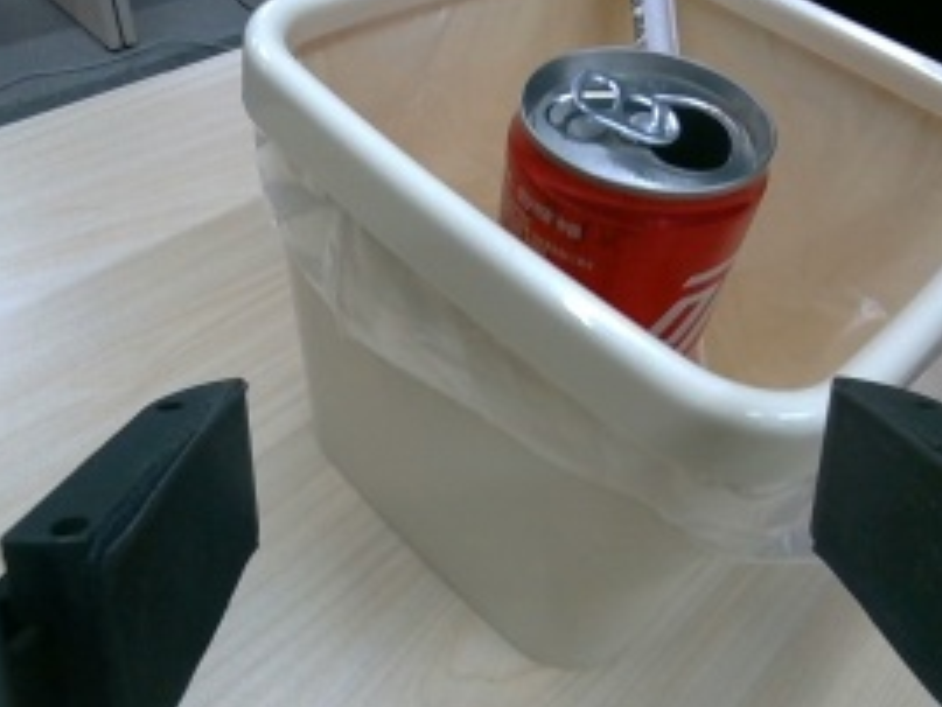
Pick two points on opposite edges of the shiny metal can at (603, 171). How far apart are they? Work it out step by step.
True size ≈ 5.3 cm
Endpoints: (510, 132), (743, 230)
Apparent size = √((743 − 510)² + (230 − 132)²) = 253 px
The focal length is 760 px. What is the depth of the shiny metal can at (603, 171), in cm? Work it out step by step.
Distance from the camera = focal length × true size ÷ apparent size = 760 × 5.3 ÷ 253 = 15.9 cm
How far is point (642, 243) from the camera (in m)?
0.155
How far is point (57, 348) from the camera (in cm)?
29.2
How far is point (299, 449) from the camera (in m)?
0.279
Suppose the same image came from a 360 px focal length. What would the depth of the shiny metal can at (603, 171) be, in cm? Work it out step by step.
Distance from the camera = focal length × true size ÷ apparent size = 360 × 5.3 ÷ 253 = 7.5 cm
